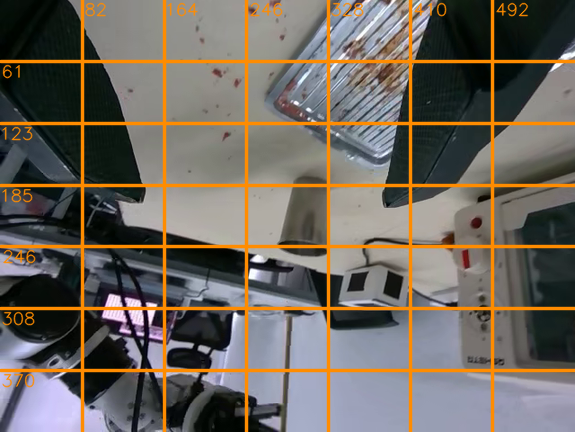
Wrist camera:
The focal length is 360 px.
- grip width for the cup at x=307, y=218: 5 cm
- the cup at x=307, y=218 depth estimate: 41 cm
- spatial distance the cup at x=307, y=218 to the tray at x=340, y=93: 16 cm
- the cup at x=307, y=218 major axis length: 10 cm
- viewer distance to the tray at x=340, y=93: 29 cm
